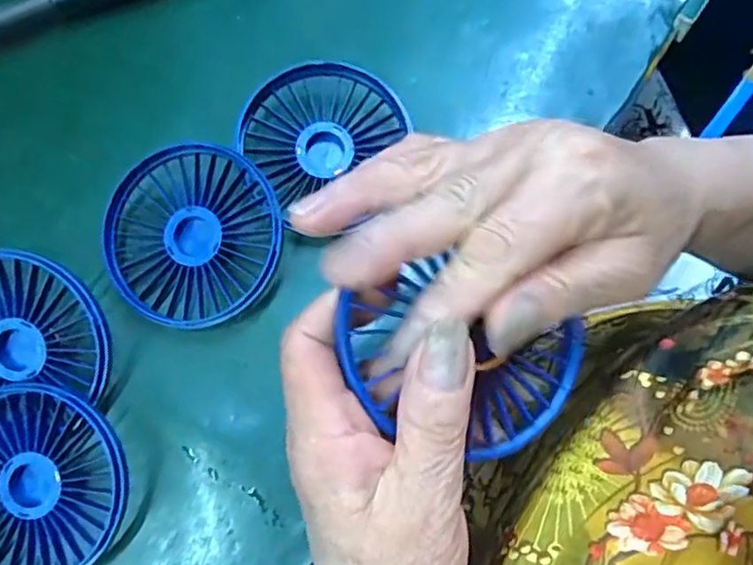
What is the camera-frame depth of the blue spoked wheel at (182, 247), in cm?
30.5
